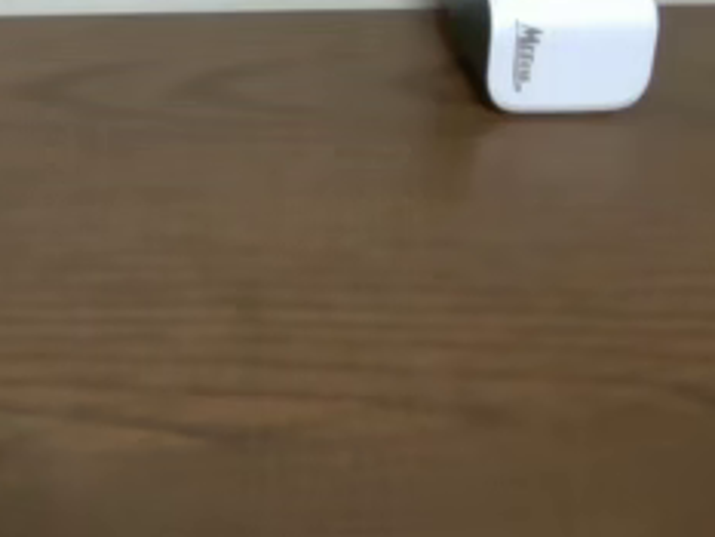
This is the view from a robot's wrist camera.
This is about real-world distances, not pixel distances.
What is the direct line distance between the spot at pixel x=630, y=412 and the spot at pixel x=695, y=62?
Answer:
Measured in 3D, the distance from the spot at pixel x=630, y=412 to the spot at pixel x=695, y=62 is 29.9 cm.
What is the direct line distance between the spot at pixel x=99, y=329 and the spot at pixel x=421, y=29?
Answer:
Measured in 3D, the distance from the spot at pixel x=99, y=329 to the spot at pixel x=421, y=29 is 31.8 cm.
What is the direct line distance between the spot at pixel x=69, y=167 and the spot at pixel x=458, y=498?
Answer:
Measured in 3D, the distance from the spot at pixel x=69, y=167 to the spot at pixel x=458, y=498 is 23.5 cm.
Compute the depth of the spot at pixel x=695, y=62 in camera coordinates.
Answer:
The camera sees the spot at pixel x=695, y=62 at a depth of 58.6 cm.
Please identify which of the spot at pixel x=99, y=329 and the spot at pixel x=69, y=167 is nearest the camera.
Answer:
Of the spot at pixel x=99, y=329 and the spot at pixel x=69, y=167, the one in front from the camera's view is the spot at pixel x=99, y=329.
How much extra depth does the spot at pixel x=421, y=29 have over the spot at pixel x=84, y=382?
Answer:
The depth of the spot at pixel x=421, y=29 minus the depth of the spot at pixel x=84, y=382 comes out to 25.6 cm.
The spot at pixel x=458, y=498 closer than 70 cm to the lens?
Answer:
yes
Checking: how far is the spot at pixel x=630, y=412 from my camera right now?
Answer:
The depth of the spot at pixel x=630, y=412 is 35.9 cm.
